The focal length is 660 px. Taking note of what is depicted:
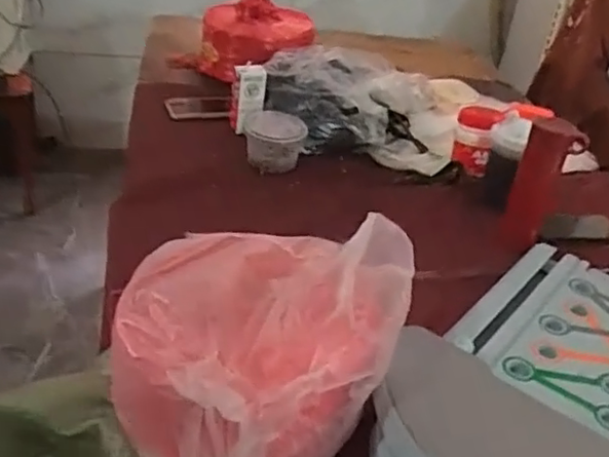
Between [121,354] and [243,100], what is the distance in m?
0.704

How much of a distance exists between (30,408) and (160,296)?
18.7 cm

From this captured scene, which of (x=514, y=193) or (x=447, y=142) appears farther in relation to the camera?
(x=447, y=142)

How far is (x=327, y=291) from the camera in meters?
0.606

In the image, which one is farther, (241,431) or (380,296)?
(380,296)

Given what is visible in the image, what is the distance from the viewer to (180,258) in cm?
75.6

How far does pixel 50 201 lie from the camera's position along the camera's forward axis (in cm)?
202.4

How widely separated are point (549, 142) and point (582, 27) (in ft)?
3.400

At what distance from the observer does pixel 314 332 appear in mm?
597

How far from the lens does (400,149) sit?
50.27 inches

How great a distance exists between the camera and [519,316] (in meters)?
0.818

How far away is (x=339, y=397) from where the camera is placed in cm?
59.8

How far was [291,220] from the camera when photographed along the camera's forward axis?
111.1 centimetres

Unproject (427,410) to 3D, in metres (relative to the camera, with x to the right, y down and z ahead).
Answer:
(0.120, 0.177, 0.649)

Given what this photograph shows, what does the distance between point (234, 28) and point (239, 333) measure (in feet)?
3.141

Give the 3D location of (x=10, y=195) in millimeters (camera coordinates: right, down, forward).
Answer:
(-882, -99, 2027)

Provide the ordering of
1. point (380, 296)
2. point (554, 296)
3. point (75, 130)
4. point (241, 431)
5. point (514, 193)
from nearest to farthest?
point (241, 431)
point (380, 296)
point (554, 296)
point (514, 193)
point (75, 130)

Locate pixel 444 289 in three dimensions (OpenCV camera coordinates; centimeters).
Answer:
(19.5, 8.4, 92.2)

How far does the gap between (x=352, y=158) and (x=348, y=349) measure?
68.7 centimetres

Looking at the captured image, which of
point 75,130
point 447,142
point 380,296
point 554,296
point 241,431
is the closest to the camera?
point 241,431

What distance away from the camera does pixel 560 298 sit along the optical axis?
0.852 m

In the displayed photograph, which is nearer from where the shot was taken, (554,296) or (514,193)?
(554,296)

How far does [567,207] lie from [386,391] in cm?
62.6
